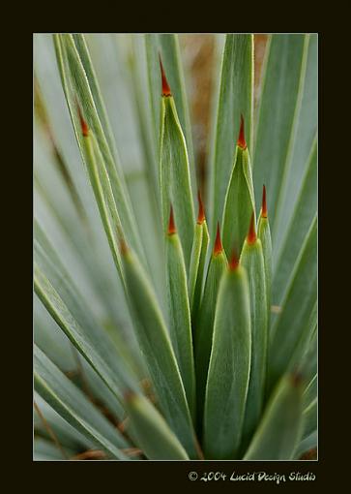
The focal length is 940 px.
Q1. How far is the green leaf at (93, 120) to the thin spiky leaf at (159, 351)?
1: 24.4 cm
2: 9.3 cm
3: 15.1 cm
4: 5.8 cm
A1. 3

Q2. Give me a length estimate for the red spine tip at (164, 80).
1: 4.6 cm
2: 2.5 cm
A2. 2

